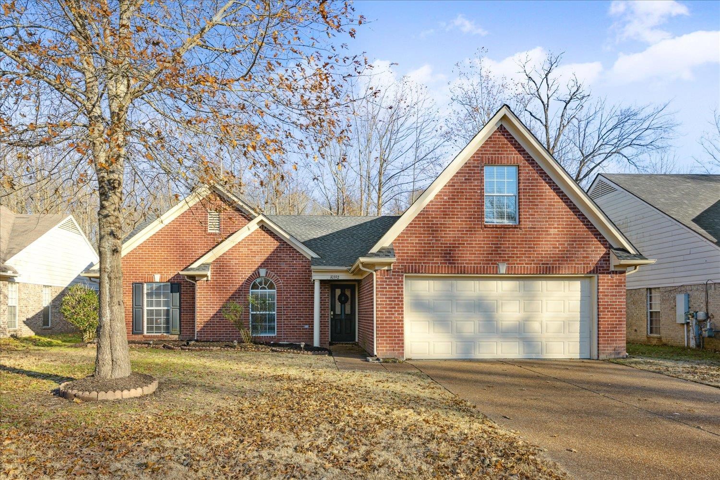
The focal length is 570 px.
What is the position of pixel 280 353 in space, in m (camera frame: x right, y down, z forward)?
(-2.25, 3.20, 16.11)

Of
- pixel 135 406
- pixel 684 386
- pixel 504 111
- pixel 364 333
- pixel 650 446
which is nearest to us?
pixel 650 446

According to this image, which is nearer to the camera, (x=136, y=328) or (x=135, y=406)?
(x=135, y=406)

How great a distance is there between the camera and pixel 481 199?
576 inches

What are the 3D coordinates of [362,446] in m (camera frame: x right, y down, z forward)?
(0.02, 2.38, 6.57)

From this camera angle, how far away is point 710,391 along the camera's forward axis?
10.3m

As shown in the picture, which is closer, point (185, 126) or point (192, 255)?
point (185, 126)

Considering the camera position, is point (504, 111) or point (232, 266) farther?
point (232, 266)

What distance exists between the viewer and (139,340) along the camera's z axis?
61.6 ft

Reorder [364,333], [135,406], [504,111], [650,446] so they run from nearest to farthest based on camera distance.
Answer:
1. [650,446]
2. [135,406]
3. [504,111]
4. [364,333]

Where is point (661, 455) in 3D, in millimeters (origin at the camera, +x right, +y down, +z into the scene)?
(3372, 2412, 6355)

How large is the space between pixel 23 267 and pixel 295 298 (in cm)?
1146

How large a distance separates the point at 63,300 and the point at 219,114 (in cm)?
1255

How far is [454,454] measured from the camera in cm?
625

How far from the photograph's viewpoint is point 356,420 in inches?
304

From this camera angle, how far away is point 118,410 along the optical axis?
321 inches

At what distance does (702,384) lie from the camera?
36.2 feet

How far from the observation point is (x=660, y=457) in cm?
630

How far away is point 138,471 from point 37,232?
68.7 ft

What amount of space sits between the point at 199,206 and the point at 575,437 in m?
15.9

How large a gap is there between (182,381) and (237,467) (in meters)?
4.99

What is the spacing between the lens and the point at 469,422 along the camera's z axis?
763cm

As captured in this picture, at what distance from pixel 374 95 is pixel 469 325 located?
7.41 meters
